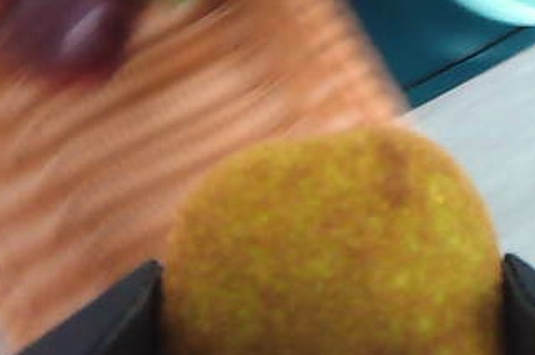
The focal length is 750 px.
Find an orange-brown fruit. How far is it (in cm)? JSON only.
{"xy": [329, 322], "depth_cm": 10.3}
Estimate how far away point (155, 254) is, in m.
0.38
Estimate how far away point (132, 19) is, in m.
0.35
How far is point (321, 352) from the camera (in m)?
0.10
